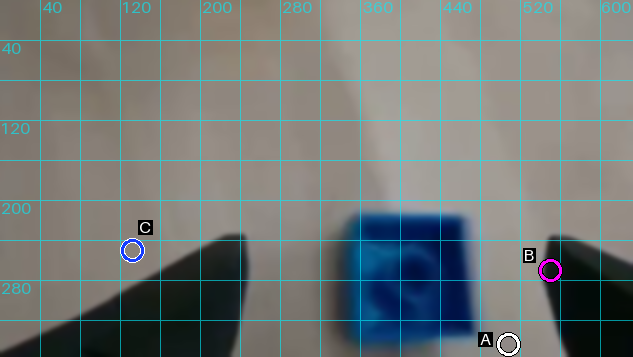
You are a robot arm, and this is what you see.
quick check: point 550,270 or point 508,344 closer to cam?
point 550,270
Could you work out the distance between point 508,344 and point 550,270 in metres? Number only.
0.060
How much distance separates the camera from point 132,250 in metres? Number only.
0.145
